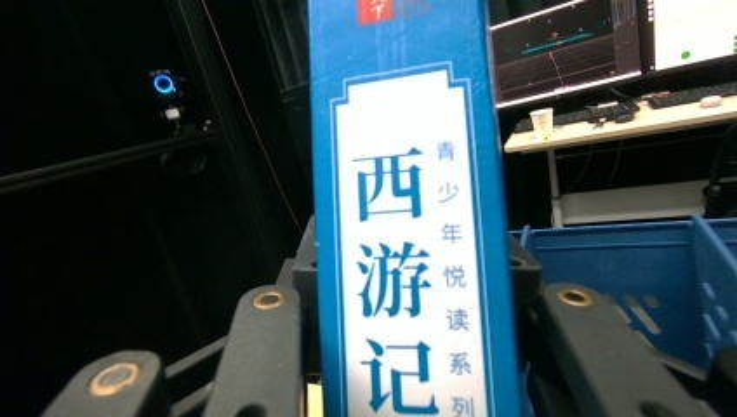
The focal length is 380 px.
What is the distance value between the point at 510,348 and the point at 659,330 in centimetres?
22.4

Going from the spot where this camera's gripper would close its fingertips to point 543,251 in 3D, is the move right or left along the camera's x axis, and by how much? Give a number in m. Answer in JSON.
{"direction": "right", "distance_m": 0.102}

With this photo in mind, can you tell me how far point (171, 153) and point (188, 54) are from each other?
35.3 centimetres

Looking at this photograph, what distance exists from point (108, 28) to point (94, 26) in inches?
1.48

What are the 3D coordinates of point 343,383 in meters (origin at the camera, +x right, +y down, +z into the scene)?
(-0.005, 0.033, 0.071)

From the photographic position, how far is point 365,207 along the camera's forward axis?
71mm

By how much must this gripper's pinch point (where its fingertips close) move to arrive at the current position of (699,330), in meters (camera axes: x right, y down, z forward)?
(0.175, 0.062, 0.096)

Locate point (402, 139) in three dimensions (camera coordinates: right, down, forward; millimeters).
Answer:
(6, -13, 70)

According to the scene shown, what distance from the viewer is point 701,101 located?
4.016 ft

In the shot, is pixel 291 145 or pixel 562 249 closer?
pixel 562 249

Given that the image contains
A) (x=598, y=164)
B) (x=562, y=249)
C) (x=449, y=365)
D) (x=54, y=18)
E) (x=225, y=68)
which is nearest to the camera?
(x=449, y=365)

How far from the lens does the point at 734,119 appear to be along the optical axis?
3.637 ft

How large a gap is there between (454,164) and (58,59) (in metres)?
1.382

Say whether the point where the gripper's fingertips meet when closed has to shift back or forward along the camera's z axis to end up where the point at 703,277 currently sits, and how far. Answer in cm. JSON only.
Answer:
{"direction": "forward", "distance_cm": 7.7}

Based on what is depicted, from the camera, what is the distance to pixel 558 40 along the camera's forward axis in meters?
1.582

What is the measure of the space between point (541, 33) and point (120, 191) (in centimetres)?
172.3

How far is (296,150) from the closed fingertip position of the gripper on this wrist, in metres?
1.557

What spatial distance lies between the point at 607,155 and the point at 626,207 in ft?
0.869

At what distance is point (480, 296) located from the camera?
66 millimetres

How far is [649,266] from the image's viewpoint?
21.6 centimetres

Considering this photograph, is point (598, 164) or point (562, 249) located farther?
point (598, 164)

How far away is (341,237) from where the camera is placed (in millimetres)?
72

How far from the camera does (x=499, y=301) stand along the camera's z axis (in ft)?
0.213

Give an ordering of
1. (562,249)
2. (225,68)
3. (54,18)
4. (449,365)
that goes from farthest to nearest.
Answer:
1. (225,68)
2. (54,18)
3. (562,249)
4. (449,365)

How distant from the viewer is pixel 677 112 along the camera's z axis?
1.257 m

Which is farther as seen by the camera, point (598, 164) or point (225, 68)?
point (598, 164)

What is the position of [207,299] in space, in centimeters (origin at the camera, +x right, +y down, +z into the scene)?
(-61.4, 35.2, 144.5)
